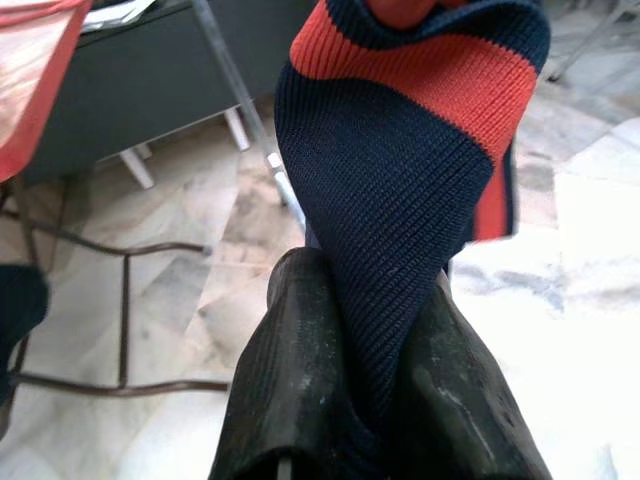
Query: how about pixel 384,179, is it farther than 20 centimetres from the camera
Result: No
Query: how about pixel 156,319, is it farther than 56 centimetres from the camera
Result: Yes
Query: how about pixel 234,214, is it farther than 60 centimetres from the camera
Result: Yes
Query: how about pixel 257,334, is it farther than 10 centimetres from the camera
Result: No
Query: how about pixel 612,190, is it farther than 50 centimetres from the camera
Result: Yes
